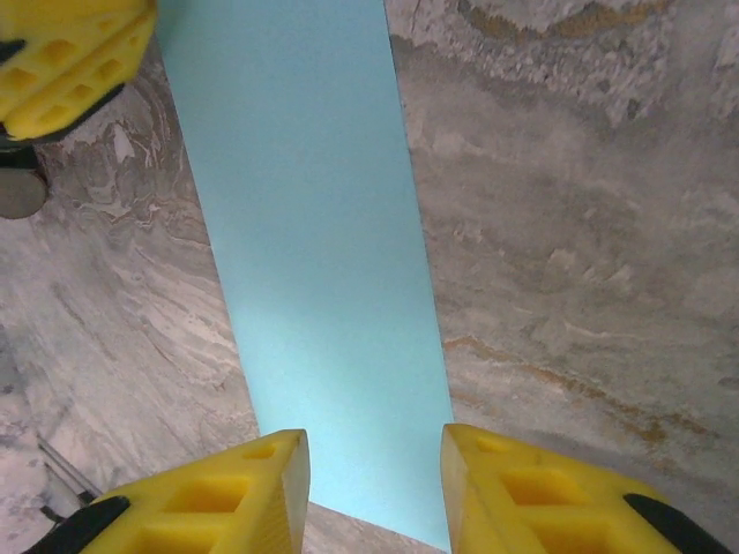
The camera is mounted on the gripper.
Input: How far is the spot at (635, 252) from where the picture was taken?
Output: 8.5 centimeters
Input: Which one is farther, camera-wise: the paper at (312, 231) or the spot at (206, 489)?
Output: the paper at (312, 231)
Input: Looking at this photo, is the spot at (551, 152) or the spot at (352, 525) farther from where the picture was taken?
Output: the spot at (352, 525)
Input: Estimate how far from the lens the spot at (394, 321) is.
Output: 13.1 centimeters
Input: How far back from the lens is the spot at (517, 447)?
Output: 7.8 centimeters
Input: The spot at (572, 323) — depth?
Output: 9.7 centimeters
